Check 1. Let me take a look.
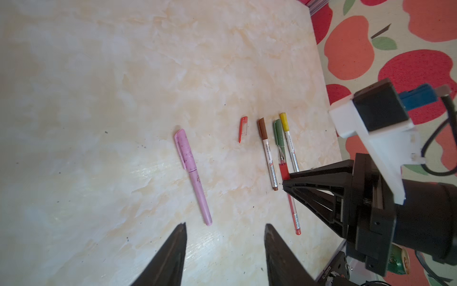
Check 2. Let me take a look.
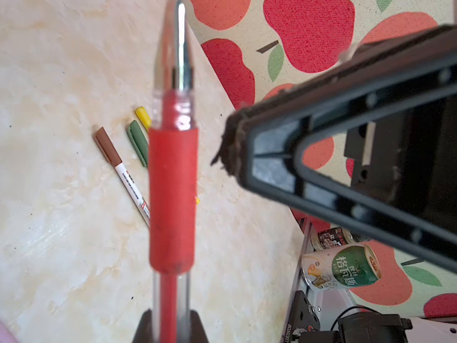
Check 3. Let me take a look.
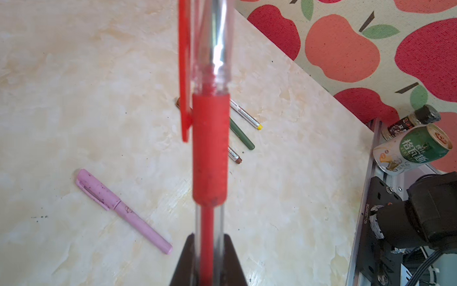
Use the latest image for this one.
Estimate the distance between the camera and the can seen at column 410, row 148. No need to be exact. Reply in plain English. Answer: Seen from the camera, the can seen at column 410, row 148 lies at a depth of 47 cm.
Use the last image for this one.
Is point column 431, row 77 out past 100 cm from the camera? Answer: no
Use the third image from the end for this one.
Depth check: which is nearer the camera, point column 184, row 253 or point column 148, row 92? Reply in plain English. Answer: Weighing point column 184, row 253 against point column 148, row 92 for camera distance, the nearer is point column 184, row 253.
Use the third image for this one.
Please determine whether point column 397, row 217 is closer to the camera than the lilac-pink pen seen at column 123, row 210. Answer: no
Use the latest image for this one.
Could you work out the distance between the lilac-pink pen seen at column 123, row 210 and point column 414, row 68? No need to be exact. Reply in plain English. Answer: A straight line from the lilac-pink pen seen at column 123, row 210 to point column 414, row 68 would be 66 cm long.
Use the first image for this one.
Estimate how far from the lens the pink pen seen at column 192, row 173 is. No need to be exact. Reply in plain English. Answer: The camera depth at the pink pen seen at column 192, row 173 is 23 cm.
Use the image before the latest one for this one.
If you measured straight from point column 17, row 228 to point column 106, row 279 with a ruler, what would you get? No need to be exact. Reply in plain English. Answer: The direct distance between point column 17, row 228 and point column 106, row 279 works out to 9 cm.
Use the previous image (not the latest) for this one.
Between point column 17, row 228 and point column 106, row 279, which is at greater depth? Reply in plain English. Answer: Comparing point column 17, row 228 with point column 106, row 279, the object at greater depth is point column 106, row 279.
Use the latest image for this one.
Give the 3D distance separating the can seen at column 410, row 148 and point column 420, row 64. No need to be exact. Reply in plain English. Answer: The real-world distance between the can seen at column 410, row 148 and point column 420, row 64 is approximately 20 cm.
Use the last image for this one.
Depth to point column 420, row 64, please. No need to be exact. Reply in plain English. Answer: From the look of it, point column 420, row 64 is 52 cm from the camera.
